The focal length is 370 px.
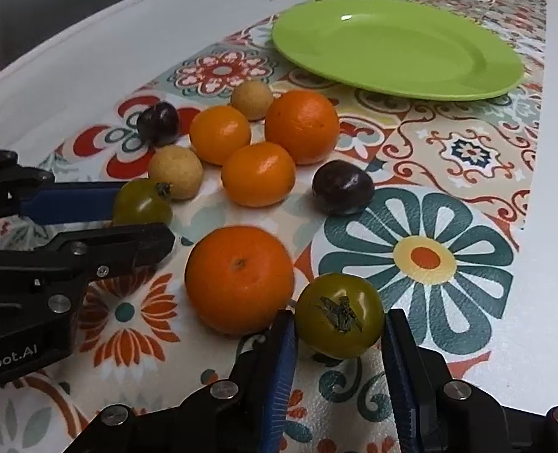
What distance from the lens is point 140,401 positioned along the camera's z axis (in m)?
0.125

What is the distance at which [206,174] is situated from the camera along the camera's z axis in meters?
0.200

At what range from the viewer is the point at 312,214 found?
0.178 meters

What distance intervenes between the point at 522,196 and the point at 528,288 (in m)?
0.063

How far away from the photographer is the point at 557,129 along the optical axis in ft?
0.718

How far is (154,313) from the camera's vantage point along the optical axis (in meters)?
0.149

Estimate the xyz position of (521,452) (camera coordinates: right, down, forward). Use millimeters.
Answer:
(50, 50, 57)

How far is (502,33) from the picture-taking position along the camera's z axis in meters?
0.345

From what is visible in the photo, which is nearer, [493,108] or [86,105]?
[493,108]

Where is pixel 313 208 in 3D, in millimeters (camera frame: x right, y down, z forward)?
(17, -9, 179)

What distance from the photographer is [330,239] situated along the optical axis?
0.168 m

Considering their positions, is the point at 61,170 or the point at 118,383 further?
the point at 61,170

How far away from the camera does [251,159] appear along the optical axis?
168 mm

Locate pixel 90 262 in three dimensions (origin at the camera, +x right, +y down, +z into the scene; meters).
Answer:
(-0.065, 0.012, 0.115)

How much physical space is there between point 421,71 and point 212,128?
176mm

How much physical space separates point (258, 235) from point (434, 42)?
28.3 cm

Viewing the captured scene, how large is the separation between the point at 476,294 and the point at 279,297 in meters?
0.086

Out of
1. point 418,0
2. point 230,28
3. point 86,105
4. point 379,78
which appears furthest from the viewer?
point 418,0

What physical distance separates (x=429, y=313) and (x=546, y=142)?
0.173 m

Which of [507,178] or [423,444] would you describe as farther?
[507,178]

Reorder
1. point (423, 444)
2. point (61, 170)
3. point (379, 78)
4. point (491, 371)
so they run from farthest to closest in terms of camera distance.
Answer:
1. point (379, 78)
2. point (61, 170)
3. point (491, 371)
4. point (423, 444)

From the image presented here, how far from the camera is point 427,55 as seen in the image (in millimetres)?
277

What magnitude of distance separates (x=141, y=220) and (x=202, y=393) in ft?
0.302
